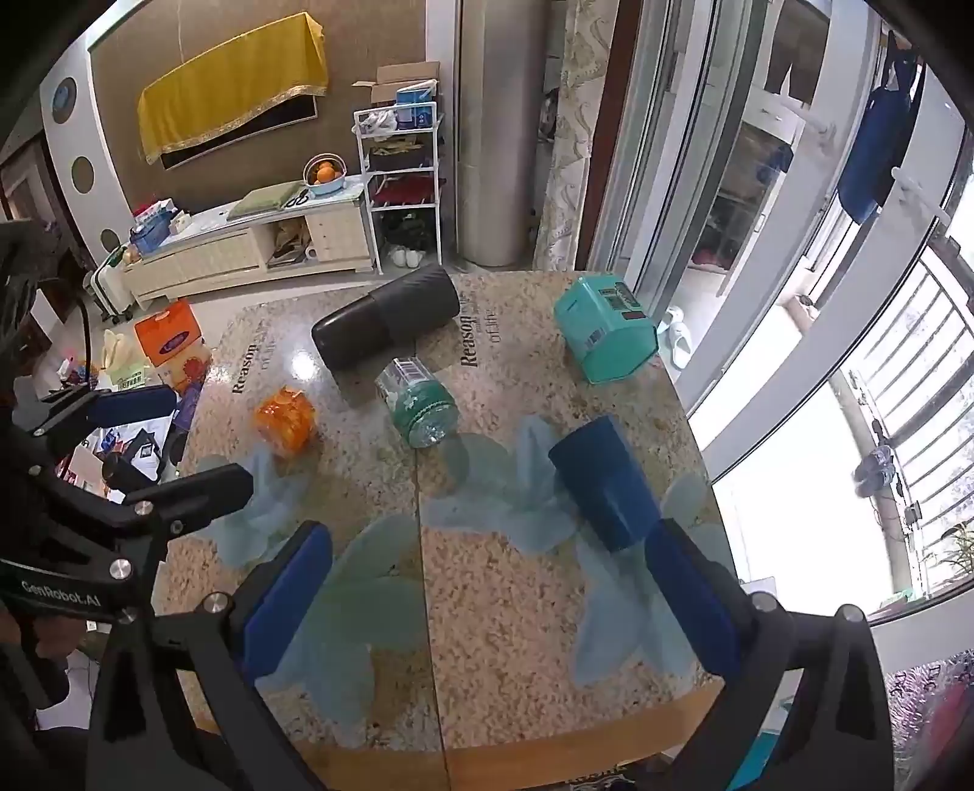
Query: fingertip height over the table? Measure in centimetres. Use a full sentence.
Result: The fingertips are 22.4 centimetres off the table.
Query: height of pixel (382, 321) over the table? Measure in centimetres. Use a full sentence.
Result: Measured up from the table, pixel (382, 321) is at 6.1 centimetres.
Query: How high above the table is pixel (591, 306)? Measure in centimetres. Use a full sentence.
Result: Measured up from the table, pixel (591, 306) is at 9.2 centimetres.
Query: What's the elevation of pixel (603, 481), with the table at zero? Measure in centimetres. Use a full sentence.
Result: Relative to the table, the height of pixel (603, 481) is 5.7 centimetres.
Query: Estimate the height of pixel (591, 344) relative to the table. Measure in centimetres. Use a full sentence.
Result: Relative to the table, the height of pixel (591, 344) is 7.2 centimetres.
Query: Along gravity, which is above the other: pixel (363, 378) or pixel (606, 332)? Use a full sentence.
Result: Of pixel (363, 378) and pixel (606, 332), pixel (606, 332) is higher.
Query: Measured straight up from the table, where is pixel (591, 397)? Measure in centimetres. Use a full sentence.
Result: Measured up from the table, pixel (591, 397) is at 0.0 centimetres.
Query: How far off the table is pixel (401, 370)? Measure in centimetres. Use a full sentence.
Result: Pixel (401, 370) is 6.4 centimetres above the table.
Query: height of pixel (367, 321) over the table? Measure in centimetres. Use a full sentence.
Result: Pixel (367, 321) is 6.4 centimetres above the table.
